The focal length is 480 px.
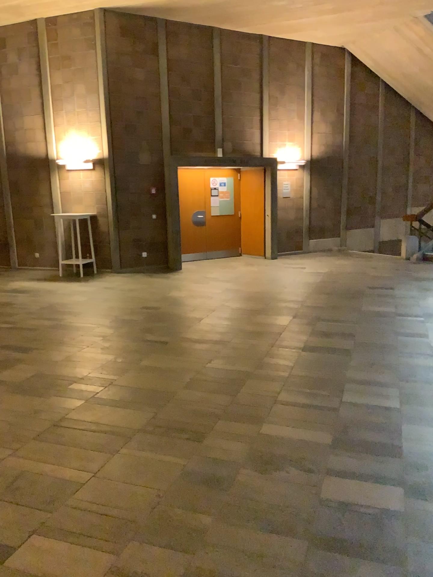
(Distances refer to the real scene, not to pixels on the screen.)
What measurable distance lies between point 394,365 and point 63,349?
3111mm

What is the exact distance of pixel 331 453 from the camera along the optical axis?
9.25ft

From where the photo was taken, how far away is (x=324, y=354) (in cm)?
450

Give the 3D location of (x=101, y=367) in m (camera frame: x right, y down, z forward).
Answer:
(-1.01, 0.75, 4.25)

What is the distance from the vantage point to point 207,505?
7.77 ft

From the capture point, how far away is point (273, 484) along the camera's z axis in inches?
99.3

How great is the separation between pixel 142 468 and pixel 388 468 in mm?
1360

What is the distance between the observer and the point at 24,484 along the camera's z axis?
2562 mm

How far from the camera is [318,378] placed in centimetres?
392

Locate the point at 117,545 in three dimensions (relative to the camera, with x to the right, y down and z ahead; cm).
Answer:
(-43, 116, 211)

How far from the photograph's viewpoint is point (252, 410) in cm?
339

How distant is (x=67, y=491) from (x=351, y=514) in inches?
56.2

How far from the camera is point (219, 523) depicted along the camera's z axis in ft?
7.34

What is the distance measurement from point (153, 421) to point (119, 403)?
1.32 ft

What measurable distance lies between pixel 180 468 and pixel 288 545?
31.3 inches

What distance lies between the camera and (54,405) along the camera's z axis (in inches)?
138

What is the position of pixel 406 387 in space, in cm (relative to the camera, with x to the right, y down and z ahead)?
(146, 81, 369)
